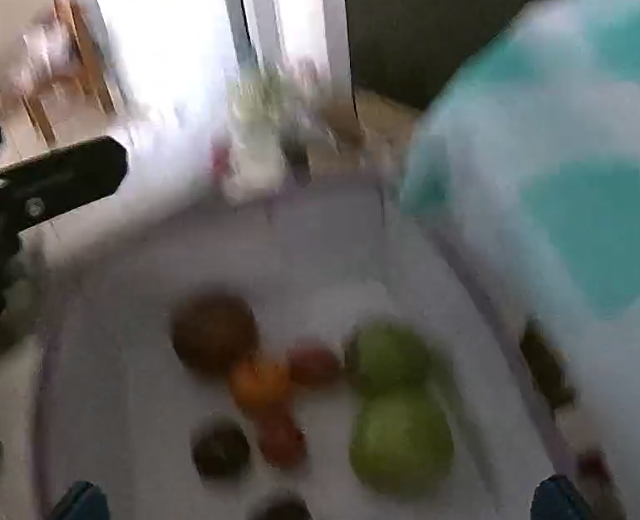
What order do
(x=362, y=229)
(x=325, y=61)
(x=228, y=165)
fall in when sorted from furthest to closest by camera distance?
(x=228, y=165) → (x=325, y=61) → (x=362, y=229)

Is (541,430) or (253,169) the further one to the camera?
(253,169)

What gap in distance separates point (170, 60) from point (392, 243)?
1447 mm

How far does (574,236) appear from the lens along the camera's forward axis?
15.4cm

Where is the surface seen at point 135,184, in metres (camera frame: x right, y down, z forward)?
(-0.552, -0.241, 1.475)

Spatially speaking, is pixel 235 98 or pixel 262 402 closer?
pixel 262 402

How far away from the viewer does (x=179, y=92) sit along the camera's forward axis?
64.92 inches

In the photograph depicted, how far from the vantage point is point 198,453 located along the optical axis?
330mm

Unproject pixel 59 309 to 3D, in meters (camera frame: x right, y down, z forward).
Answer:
(-0.184, 0.029, 0.329)

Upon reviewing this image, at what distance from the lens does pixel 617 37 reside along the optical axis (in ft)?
0.75

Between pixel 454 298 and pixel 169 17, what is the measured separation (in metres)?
1.45

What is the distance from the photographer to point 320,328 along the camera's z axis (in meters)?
0.42

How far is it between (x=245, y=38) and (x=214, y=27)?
0.348 feet

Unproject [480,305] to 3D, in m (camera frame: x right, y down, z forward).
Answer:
(0.094, 0.025, 0.290)

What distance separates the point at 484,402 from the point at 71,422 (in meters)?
0.27

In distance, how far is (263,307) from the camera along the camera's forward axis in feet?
1.40

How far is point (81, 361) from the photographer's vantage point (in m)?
0.34

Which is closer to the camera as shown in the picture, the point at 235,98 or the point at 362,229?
the point at 362,229

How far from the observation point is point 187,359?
359 mm

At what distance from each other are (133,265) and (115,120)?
1.80 m

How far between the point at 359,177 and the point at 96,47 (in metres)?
1.79

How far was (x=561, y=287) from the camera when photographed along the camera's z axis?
145mm

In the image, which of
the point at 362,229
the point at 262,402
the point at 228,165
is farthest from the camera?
the point at 228,165
